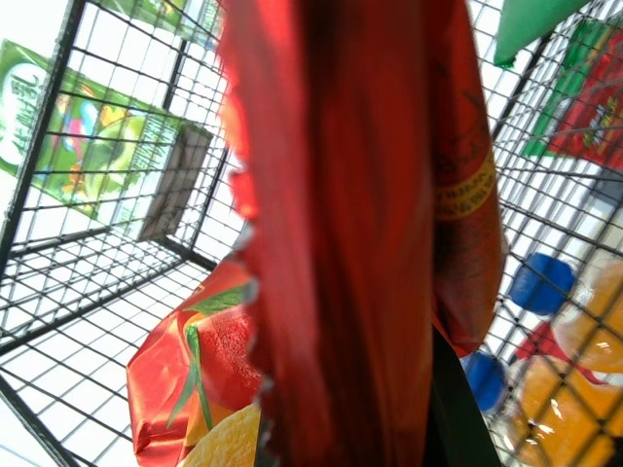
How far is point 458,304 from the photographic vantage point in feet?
0.249

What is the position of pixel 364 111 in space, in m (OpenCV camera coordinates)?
(0.006, -0.015, 0.046)

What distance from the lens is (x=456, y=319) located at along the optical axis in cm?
7.9

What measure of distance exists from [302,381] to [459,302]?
37mm

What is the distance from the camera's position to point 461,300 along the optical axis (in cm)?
7.5

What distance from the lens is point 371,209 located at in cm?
4.9

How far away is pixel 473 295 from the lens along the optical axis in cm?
7.4

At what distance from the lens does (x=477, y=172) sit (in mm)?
61

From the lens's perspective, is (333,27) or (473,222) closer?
(333,27)

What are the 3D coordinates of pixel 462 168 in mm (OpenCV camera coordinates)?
(24, -10, 60)

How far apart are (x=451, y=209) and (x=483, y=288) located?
0.065 ft

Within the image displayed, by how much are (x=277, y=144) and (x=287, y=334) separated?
0.086ft

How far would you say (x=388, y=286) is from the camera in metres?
0.052

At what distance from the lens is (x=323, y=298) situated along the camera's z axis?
0.168 ft

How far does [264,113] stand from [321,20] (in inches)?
0.50

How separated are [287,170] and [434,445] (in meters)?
0.049

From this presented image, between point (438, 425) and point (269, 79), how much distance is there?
0.058 m

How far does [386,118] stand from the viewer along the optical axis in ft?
0.153

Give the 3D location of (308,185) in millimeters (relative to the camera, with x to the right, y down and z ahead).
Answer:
(0, -6, 48)
